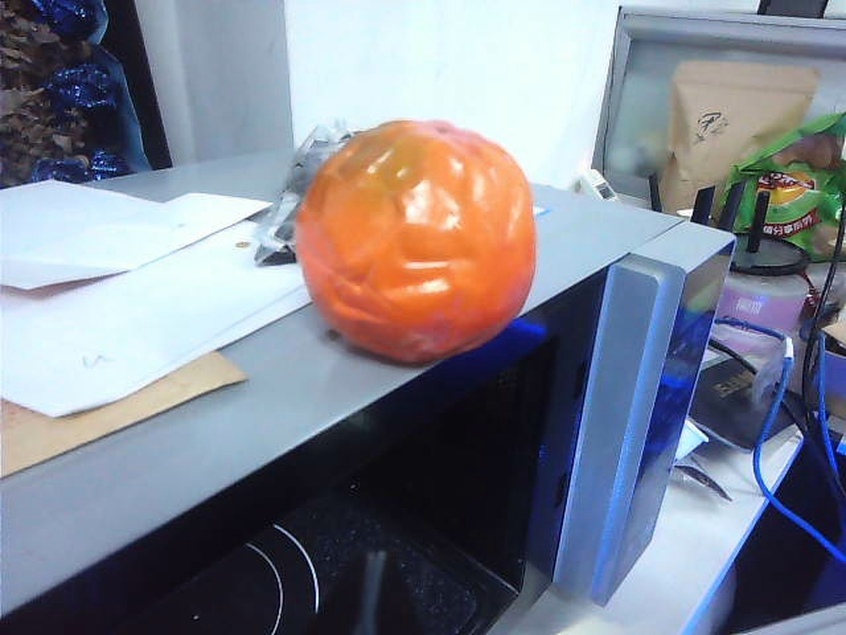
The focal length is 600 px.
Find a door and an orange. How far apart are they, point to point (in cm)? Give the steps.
Door: at (635, 423), depth ≈ 33.7 cm
Orange: at (417, 238), depth ≈ 16.3 cm
Gap across the image ≈ 14.2 cm
Depth gap = 33.7 - 16.3 = 17.4 cm
Total distance = √(gap across the image² + depth gap²) = √(14.2² + 17.4²) = 22.5 cm
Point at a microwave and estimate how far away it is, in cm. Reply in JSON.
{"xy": [332, 398], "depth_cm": 18.5}
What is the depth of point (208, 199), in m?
0.34
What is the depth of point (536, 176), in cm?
89.7
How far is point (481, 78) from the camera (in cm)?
73.2
